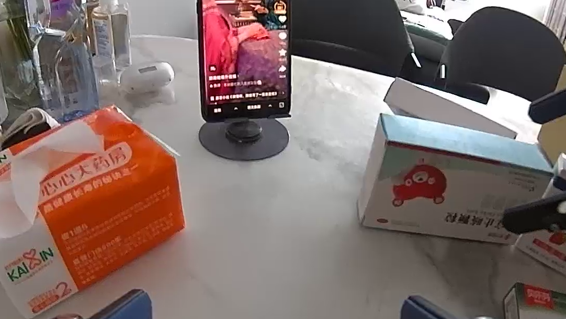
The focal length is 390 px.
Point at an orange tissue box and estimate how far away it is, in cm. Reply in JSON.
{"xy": [63, 208], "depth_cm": 18.3}
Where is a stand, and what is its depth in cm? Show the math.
Position in the image: (248, 139)
Endpoints: (200, 141), (288, 139)
Apparent span = sqrt((288 - 200)^2 + (141 - 139)^2) = 88 px
Physical span ≈ 8.4 cm
Distance from the camera = focal length * physical span / apparent span = 390 * 8.4 / 88 = 37.2 cm
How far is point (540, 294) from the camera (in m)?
0.221
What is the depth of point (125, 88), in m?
0.408
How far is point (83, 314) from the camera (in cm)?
20.8
